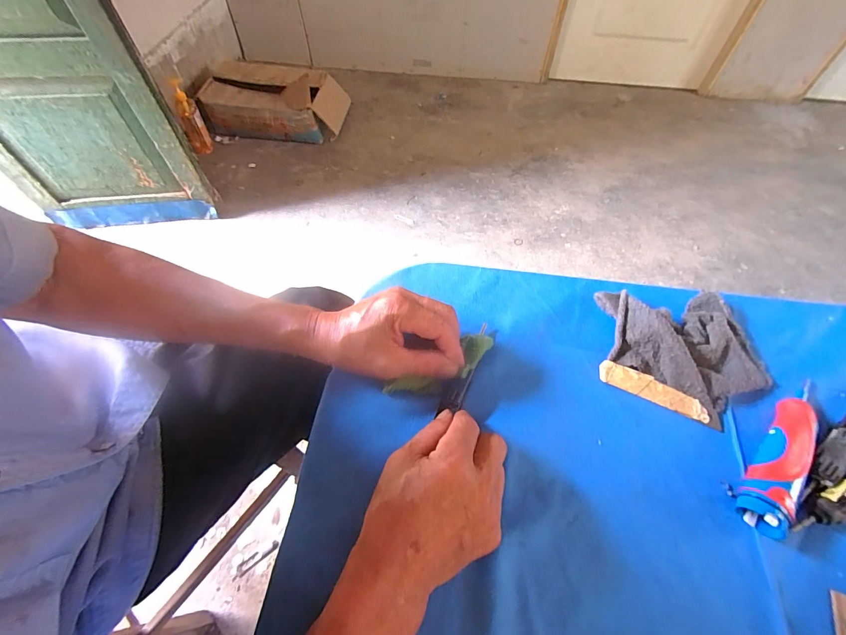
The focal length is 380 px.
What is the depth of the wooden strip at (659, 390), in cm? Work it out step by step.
Edges: (598, 368), (709, 415)
True span across the line of sight: about 11.5 cm
Span in pixels = sqrt((709 - 598)^2 + (415 - 368)^2) = 121 px
Distance = focal length * true span / span in pixels = 380 * 11.5 / 121 = 36.1 cm
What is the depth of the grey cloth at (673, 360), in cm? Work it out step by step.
Edges: (599, 378), (772, 378)
True span across the line of sight: about 16.9 cm
Span in pixels = 772 - 599 = 173 px
Distance = focal length * true span / span in pixels = 380 * 16.9 / 173 = 37.1 cm
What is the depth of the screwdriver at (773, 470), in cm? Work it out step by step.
Edges: (811, 384), (738, 513)
True span across the line of sight: about 12.8 cm
Span in pixels = sqrt((811 - 738)^2 + (513 - 384)^2) = 148 px
Distance = focal length * true span / span in pixels = 380 * 12.8 / 148 = 32.9 cm
